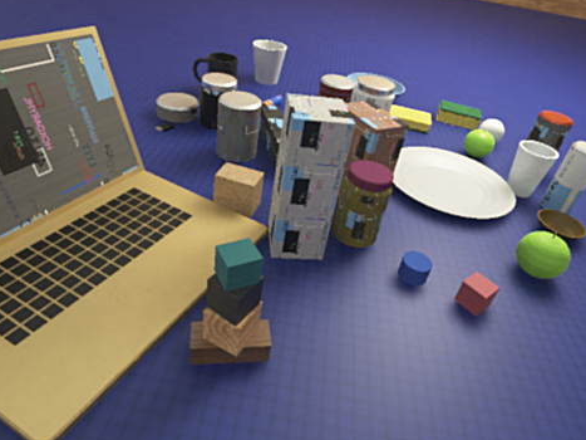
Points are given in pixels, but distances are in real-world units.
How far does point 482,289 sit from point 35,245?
1.824 ft

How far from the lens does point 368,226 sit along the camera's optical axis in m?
0.60

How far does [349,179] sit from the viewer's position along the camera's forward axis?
0.58 metres

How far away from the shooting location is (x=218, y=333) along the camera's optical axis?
426 mm

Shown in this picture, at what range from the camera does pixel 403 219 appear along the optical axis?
70.9cm

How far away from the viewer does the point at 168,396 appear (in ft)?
1.37

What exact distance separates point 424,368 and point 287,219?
0.23 m

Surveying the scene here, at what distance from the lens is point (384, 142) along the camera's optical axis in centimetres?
64.2

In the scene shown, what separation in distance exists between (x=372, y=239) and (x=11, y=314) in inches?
17.48

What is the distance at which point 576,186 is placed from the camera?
742mm

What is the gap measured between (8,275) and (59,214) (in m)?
0.12

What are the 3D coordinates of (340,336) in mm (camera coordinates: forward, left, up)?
(502, -55, -132)

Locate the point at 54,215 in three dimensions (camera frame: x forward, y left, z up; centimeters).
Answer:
(57.3, 31.5, 0.7)

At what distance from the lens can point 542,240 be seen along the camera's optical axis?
1.997 ft

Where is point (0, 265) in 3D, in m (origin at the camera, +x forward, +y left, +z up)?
(0.497, 0.332, -0.051)

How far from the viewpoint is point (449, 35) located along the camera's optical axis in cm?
200.5

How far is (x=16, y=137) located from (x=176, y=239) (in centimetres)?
22.7
